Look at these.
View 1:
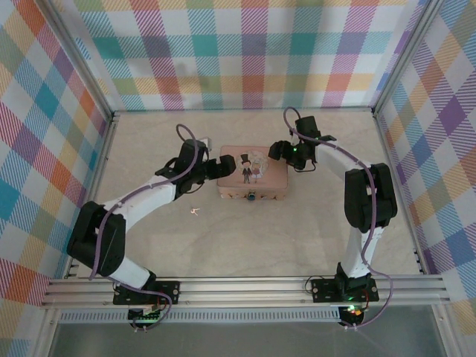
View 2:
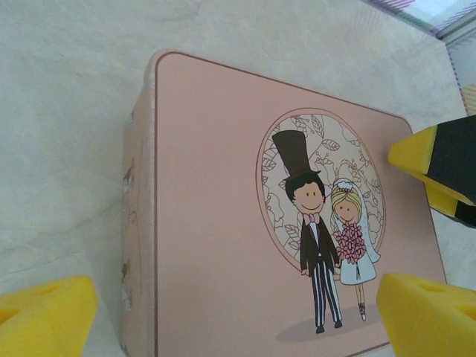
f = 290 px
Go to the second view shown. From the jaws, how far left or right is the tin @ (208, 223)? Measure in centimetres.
Left 1.3cm.
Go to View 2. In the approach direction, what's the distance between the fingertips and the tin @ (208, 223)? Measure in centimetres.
5.3cm.
